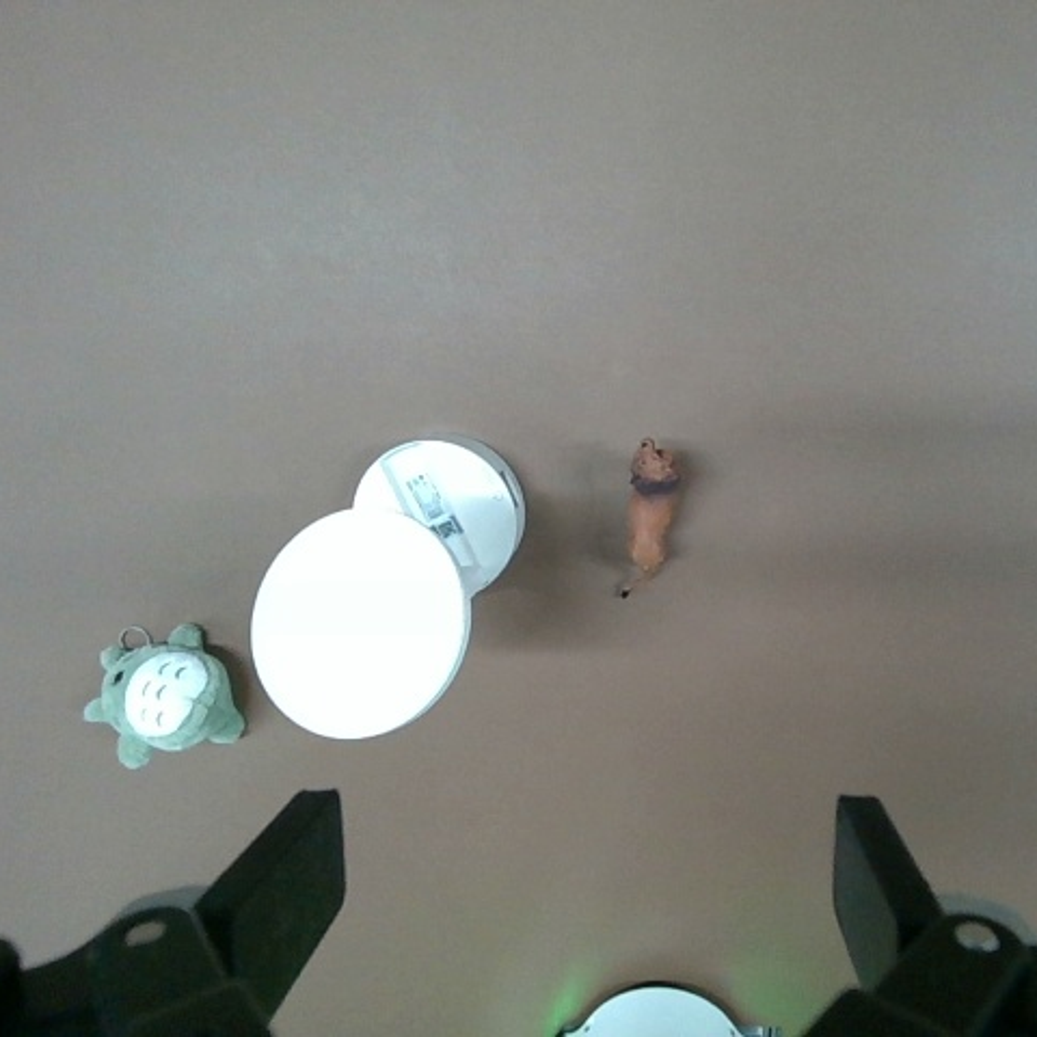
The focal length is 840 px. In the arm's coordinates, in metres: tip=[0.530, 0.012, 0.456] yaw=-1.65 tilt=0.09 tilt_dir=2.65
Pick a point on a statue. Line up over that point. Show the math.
Statue: at (649, 517)
Where the gripper would land: (651, 516)
Gap right in the picture: about -0.001 m
Gap up in the picture: about 0.000 m
Picture right, in the arm's axes = (cos(yaw), sin(yaw)) = (cos(-1.65), sin(-1.65)) = (-0.079, -0.997)
Picture up, in the arm's axes = (-sin(yaw), cos(yaw)) = (0.997, -0.079)
Move = gap right * picture right + gap up * picture up = -0.001 * (-0.079, -0.997) + 0.000 * (0.997, -0.079) = (0.000, 0.001) m
Goal = tip + move = (0.530, 0.012) + (0.000, 0.001) = (0.530, 0.013) m
Distance to move = sqrt(0.000^2 + 0.001^2) = 0.001 m
Already lined up (within 0.02 m)? 0.001 < 0.02, so yes
